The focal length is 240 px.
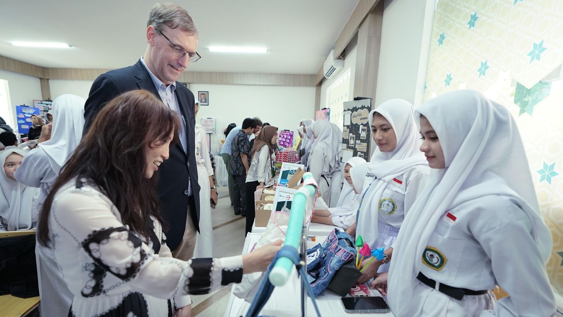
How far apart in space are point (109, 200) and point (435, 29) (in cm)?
242

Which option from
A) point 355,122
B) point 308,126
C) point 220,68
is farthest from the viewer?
point 220,68

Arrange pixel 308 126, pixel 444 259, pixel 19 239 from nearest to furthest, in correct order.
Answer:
pixel 444 259
pixel 19 239
pixel 308 126

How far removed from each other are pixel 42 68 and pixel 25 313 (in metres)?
9.65

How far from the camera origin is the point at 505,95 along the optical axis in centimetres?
123

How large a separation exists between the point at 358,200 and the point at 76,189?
1601 millimetres

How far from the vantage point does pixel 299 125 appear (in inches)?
322

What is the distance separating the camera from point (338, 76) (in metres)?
5.39

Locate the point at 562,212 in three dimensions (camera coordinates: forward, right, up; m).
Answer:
(0.95, 1.12, -0.22)

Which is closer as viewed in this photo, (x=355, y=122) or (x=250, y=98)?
(x=355, y=122)

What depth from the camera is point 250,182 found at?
3.18 m

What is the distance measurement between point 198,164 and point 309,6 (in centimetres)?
265

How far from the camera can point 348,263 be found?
1000 millimetres

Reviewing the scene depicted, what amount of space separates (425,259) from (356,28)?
11.1 ft

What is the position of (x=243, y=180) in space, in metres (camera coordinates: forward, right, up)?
(3.93, -0.62, -0.37)

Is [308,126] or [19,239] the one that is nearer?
[19,239]

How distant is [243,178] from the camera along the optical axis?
3912mm

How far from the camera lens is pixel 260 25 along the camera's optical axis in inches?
155

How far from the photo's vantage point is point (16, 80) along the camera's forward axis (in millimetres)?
6934

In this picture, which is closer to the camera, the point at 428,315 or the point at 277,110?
the point at 428,315

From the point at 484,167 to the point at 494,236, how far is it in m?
0.24

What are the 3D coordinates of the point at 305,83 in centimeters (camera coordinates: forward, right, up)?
(780, 77, 244)

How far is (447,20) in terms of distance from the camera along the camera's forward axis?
1.75m
